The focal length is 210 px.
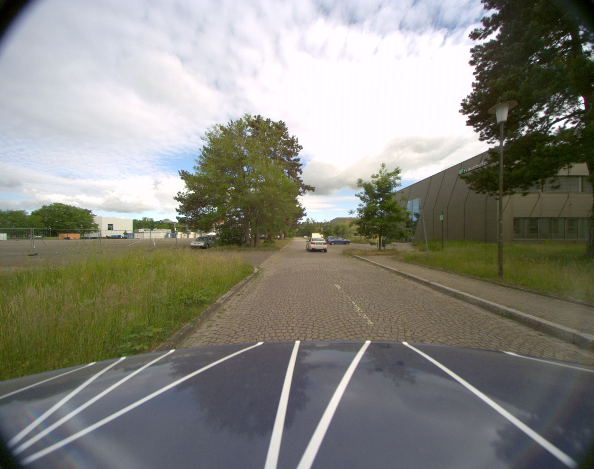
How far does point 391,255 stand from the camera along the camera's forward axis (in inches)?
613

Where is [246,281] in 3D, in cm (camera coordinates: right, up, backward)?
(-189, -165, -767)

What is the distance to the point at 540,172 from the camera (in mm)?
8031

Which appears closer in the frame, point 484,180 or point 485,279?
point 485,279

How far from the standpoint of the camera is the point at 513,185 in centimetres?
934

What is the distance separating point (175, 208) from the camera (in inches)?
1098

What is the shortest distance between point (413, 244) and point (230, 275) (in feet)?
98.6

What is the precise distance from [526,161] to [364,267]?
9.61m

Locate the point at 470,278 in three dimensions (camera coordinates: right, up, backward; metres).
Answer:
(6.00, -1.46, -7.26)

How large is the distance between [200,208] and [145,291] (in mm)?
25371

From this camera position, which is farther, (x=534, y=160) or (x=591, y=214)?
(x=591, y=214)

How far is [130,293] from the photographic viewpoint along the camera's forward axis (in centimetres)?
373

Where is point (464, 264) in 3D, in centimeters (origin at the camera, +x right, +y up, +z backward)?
(687, -115, -864)

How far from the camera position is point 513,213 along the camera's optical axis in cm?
2001

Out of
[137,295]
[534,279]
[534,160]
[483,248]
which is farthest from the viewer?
[483,248]

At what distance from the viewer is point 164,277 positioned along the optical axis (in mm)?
5524

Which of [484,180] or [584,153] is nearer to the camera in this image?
[584,153]

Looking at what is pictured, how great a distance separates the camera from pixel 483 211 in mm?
21610

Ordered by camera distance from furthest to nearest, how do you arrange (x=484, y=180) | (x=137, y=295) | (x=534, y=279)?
1. (x=484, y=180)
2. (x=534, y=279)
3. (x=137, y=295)

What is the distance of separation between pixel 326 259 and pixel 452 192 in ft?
72.6

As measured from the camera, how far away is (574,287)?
5.07 meters

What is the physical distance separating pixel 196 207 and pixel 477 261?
27243mm

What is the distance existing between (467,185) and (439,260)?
196 inches
